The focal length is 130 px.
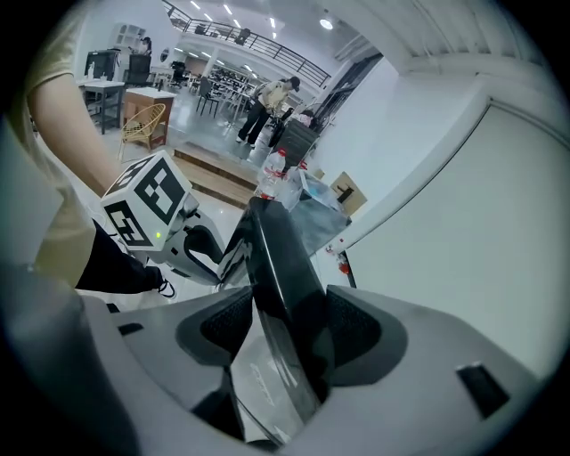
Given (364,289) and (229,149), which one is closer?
(364,289)

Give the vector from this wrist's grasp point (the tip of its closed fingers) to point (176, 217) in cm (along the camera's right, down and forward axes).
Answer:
(-13.8, -6.0, 4.0)

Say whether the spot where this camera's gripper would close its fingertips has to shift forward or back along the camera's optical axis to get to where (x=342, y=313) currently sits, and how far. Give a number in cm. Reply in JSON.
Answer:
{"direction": "back", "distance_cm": 2.5}

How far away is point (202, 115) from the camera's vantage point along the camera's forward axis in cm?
226.5

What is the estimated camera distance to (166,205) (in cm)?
11.7

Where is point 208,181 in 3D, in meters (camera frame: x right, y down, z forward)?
(-0.948, -0.506, 1.444)

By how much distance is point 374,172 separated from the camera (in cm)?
105.5

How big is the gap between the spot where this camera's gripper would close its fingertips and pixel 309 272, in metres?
0.028

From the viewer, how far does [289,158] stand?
205.8 centimetres

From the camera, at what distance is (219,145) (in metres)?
1.937

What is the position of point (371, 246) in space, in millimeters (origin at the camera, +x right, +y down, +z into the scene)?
(742, 203, 1070)

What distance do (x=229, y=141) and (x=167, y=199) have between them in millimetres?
2776

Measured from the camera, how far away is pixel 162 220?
11.1 cm

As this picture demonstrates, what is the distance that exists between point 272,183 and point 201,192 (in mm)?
840

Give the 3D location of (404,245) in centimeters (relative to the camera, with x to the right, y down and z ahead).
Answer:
(87.3, 16.5, 81.3)

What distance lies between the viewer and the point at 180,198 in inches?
5.41

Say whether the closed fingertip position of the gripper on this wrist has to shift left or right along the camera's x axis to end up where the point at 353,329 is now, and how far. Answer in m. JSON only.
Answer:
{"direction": "right", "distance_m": 0.050}

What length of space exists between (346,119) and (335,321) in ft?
8.895

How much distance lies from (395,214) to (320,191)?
72.8cm

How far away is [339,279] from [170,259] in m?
1.337

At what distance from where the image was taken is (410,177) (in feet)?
2.509

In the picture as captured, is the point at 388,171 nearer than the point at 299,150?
Yes

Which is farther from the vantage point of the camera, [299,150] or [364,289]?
[299,150]

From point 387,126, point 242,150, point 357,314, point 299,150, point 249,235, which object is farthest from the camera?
point 242,150

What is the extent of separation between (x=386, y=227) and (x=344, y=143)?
4.417 ft

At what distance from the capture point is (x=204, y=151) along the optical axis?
1594 millimetres

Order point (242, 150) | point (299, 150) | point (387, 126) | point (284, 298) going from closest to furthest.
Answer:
point (284, 298) < point (387, 126) < point (299, 150) < point (242, 150)
